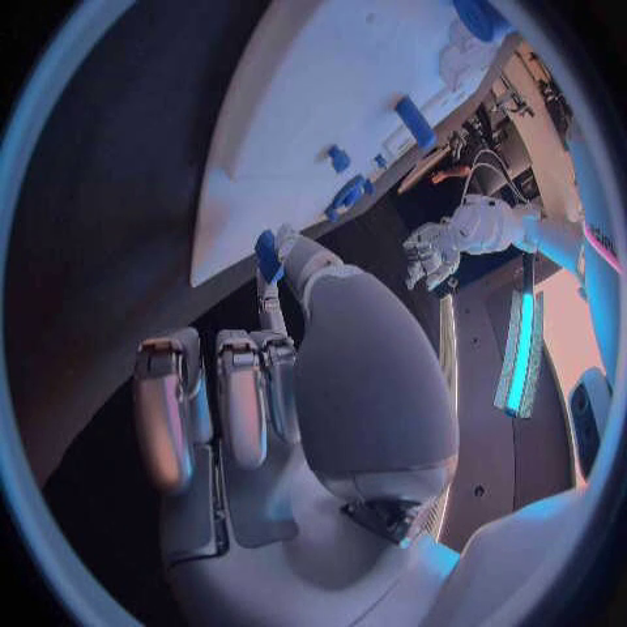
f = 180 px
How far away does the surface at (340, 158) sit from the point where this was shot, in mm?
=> 102 millimetres
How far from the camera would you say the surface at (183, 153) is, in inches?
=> 2.1 inches
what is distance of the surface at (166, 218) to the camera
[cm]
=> 7.3 centimetres
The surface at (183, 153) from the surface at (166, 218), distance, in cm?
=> 3.4 centimetres
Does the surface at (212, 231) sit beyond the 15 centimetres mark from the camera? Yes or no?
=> no
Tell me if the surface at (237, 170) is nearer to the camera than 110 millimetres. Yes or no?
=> yes
